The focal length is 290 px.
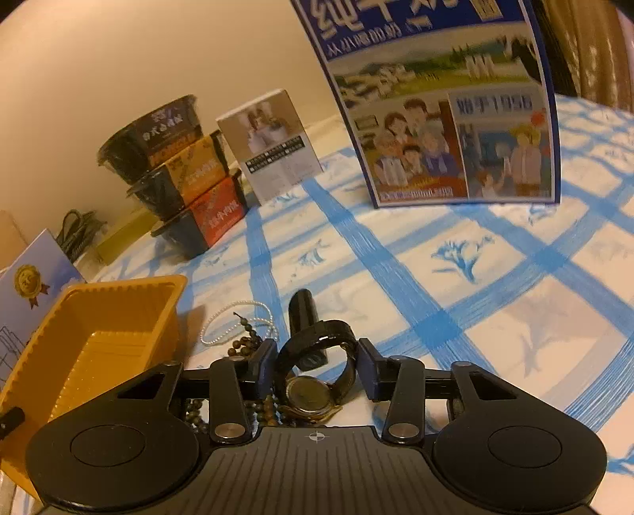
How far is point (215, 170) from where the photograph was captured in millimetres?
486

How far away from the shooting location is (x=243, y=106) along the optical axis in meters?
0.458

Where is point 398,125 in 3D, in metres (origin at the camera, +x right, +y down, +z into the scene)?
(0.085, -0.154, 0.271)

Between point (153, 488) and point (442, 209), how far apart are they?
33.1 centimetres

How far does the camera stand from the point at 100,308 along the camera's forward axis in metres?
0.308

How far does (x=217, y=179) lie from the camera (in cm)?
49.5

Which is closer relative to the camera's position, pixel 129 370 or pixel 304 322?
pixel 304 322

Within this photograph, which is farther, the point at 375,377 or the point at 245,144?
the point at 245,144

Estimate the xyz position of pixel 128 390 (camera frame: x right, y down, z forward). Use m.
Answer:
(-0.054, 0.034, 0.068)

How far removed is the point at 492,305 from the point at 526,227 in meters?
0.104

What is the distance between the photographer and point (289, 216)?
44.3 centimetres

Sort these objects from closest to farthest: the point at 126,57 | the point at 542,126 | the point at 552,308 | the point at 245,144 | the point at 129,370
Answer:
1. the point at 552,308
2. the point at 542,126
3. the point at 129,370
4. the point at 245,144
5. the point at 126,57

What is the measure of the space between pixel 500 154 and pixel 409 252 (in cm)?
14.0

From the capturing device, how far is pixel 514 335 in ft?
0.520

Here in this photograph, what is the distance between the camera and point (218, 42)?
78.9 cm

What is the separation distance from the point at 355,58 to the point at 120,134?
1.169 ft

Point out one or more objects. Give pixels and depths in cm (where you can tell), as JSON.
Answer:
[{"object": "wristwatch", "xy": [312, 376]}, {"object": "blue-checked tabletop", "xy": [396, 253], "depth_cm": 27.4}]

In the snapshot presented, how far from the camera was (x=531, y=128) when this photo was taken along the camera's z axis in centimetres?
19.7
